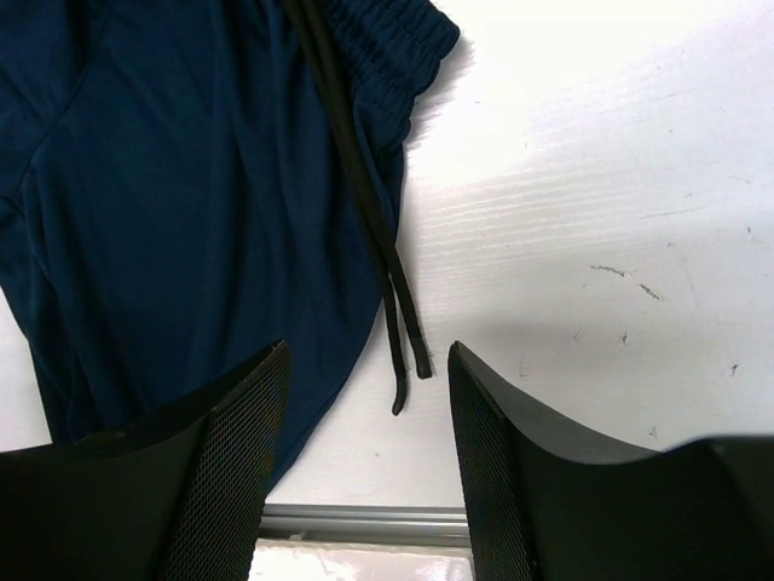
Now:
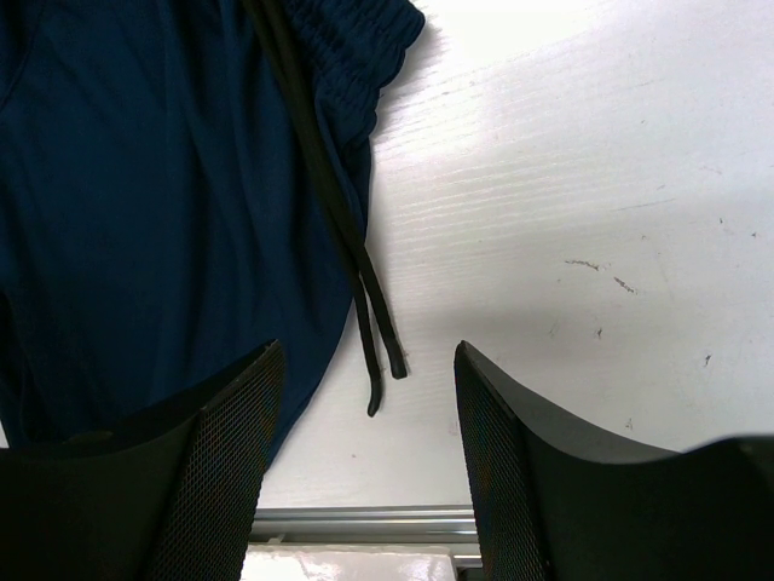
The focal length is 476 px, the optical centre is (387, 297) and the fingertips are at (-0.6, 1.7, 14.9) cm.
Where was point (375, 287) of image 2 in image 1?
[404, 288]
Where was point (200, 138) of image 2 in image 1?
[243, 142]
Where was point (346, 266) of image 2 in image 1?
[377, 267]
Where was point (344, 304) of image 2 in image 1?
[373, 304]
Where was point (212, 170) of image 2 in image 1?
[253, 172]
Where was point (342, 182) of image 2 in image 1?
[376, 185]
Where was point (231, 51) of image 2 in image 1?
[277, 60]
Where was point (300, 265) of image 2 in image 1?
[333, 265]
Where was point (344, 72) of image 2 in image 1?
[382, 81]
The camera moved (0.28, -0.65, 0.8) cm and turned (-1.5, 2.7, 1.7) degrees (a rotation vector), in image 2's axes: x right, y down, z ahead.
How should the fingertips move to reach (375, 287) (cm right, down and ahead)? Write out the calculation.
Same point in image 1: (404, 288)
Lens distortion: small
Corrected for the turn = (404, 288) rotated by (1.5, -2.7, -1.7) degrees = (381, 275)
Shift in y = 275 - 287 = -12 px
Pixels from centre = 275 - 297 = -22 px
Depth = (focal length × move down - pixels from centre × move ahead) / shift = (476 × (-0.65) - (-22) × 0.8) / (-12) = (-309.4 - (-17.6)) / (-12) = -291.8 / (-12) = 24.3 cm
Right of the camera = (x - centre x) × depth / focal length = (375 - 387) × 24.3 / 476 = -0.6 cm
Down from the camera = (y - centre y) × depth / focal length = (287 - 297) × 24.3 / 476 = -0.5 cm
From the fingertips = (right, down, depth) - fingertips = (-0.6, -0.5, 24.3) - (-0.6, 1.7, 14.9) = (0.0, -2.2, 9.4) cm
If I closed now, would that point be between the fingertips? no
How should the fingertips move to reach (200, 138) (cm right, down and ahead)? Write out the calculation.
Same point in image 1: (243, 142)
Lens distortion: small
Corrected for the turn = (243, 142) rotated by (1.5, -2.7, -1.7) degrees = (212, 130)
Shift in x = 212 - 200 = 12 px
Pixels from centre = 212 - 387 = -175 px
Depth = (focal length × move right - pixels from centre × move ahead) / shift = (476 × 0.28 - (-175) × 0.8) / 12 = (133.28 - (-140)) / 12 = 273.28 / 12 = 22.8 cm
Right of the camera ≈ -9.1 cm
Down from the camera ≈ -7.7 cm
From the fingertips = (right, down, depth) - fingertips = (-9.1, -7.7, 22.8) - (-0.6, 1.7, 14.9) = (-8.5, -9.4, 7.9) cm
If I closed now, would that point be between the fingertips? no
